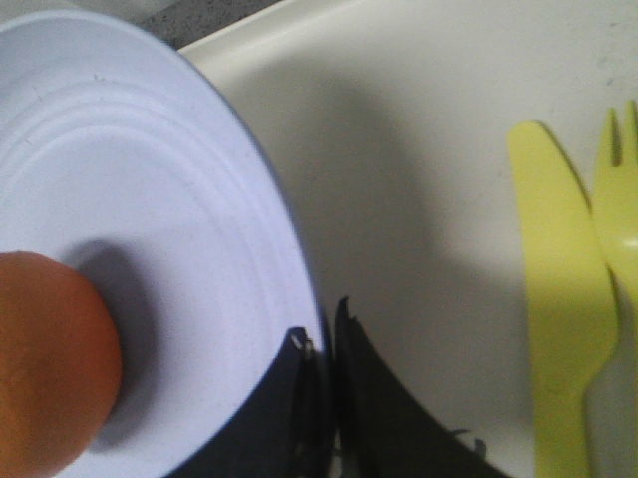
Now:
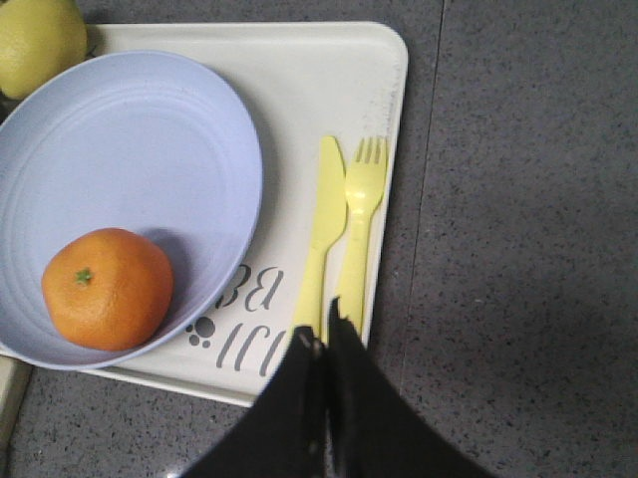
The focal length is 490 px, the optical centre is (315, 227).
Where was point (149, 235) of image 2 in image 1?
hidden
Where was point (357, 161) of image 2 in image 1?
[613, 165]
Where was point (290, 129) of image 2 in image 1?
[441, 133]
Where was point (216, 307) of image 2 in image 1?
out of view
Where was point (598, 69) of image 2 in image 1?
out of view
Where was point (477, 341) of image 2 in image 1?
out of view
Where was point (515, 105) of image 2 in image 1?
out of view
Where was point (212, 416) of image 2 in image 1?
out of view
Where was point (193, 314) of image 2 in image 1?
out of view
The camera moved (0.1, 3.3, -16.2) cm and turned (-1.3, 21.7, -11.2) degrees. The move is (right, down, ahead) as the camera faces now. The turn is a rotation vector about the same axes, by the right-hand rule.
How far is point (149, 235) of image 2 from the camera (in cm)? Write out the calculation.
In image 1: hidden, so can't triangulate
Depth by eye ≈ 34.2 cm
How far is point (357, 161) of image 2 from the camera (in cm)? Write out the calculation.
In image 1: (613, 165)
Lens distortion: small
Without the rotation = (613, 165) rotated by (1.3, -21.7, 11.2) degrees = (405, 197)
Disparity in x = 405 − 357 = 48 px
Pixels from centre = 405 − 315 = 90 px
Depth = (focal length × move right − pixels from centre × move ahead) ÷ disparity = (490 × 0.1 − 90 × (-16.2)) ÷ 48 = (49 − (-1458)) ÷ 48 = 1507 ÷ 48 = 31.4 cm
